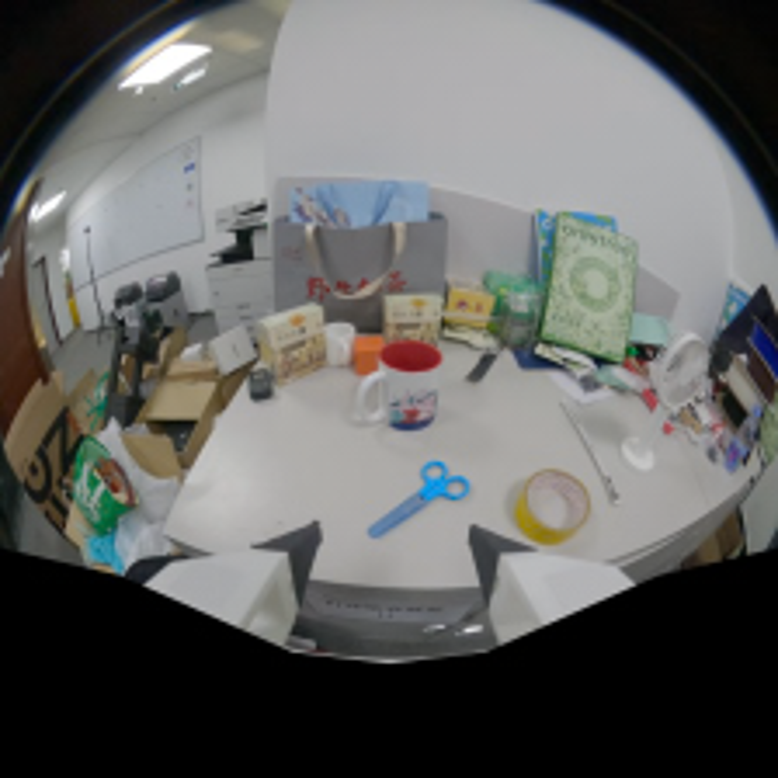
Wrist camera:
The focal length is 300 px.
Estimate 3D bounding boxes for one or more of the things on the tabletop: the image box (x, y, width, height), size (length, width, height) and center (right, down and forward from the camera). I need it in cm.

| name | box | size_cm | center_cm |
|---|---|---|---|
| yellow tape roll | [514, 469, 76, 76] | [10.0, 8.1, 3.3] | [17.9, 12.6, 28.0] |

